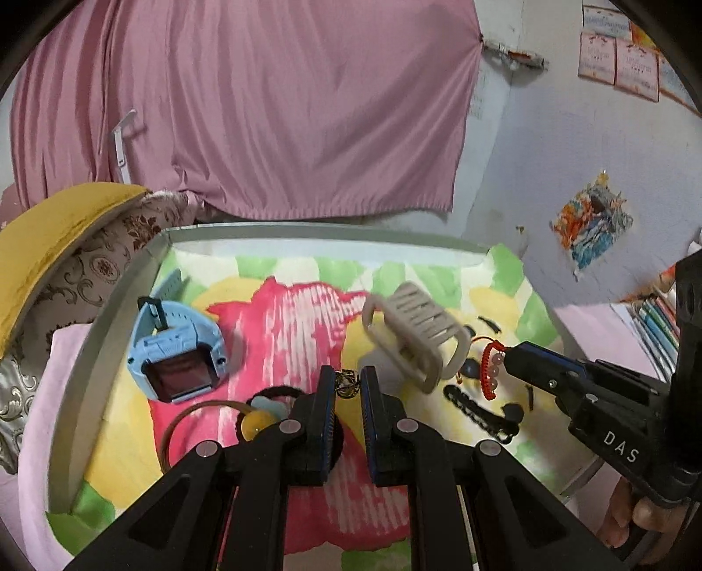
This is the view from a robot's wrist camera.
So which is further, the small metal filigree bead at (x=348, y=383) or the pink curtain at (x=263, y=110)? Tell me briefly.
My answer is the pink curtain.
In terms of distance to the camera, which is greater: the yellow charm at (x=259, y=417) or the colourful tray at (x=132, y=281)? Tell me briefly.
The colourful tray, by depth.
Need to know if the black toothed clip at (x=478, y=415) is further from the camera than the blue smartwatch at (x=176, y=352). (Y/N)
Y
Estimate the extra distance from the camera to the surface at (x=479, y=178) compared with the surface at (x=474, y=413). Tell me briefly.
The surface at (x=479, y=178) is farther by 41.6 inches.
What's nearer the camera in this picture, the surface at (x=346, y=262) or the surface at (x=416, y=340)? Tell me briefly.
The nearer one is the surface at (x=416, y=340).
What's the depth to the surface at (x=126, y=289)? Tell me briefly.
5.8 inches.
